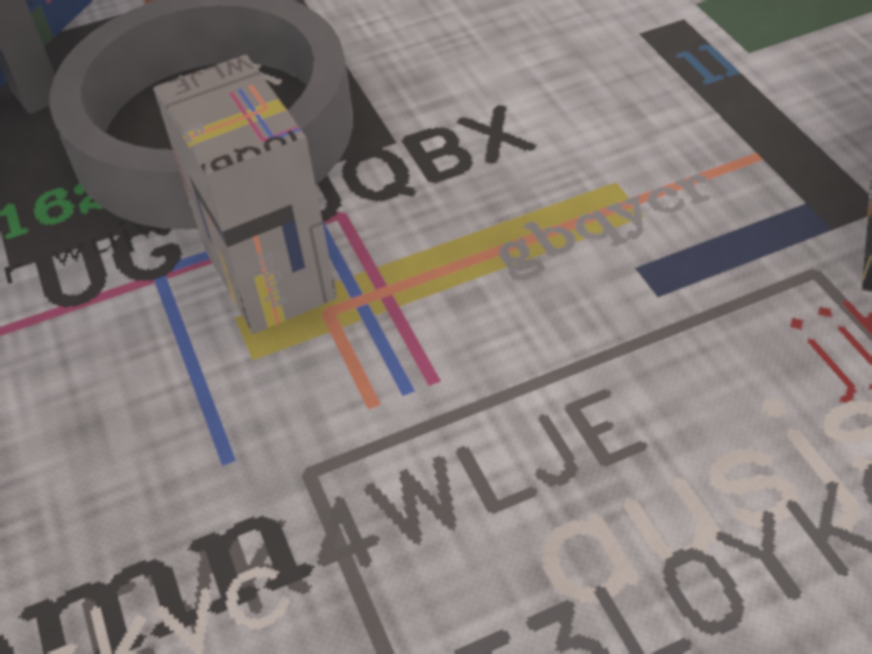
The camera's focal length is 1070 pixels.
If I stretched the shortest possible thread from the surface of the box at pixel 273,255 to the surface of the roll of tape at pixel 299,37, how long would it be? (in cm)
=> roughly 0.5 centimeters
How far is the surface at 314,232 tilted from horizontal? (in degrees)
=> roughly 90°
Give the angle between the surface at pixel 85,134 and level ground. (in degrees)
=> roughly 0°
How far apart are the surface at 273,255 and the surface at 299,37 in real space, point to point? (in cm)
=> roughly 11.0 centimeters
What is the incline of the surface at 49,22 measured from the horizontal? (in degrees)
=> roughly 90°
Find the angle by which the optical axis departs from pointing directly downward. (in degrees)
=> roughly 40°
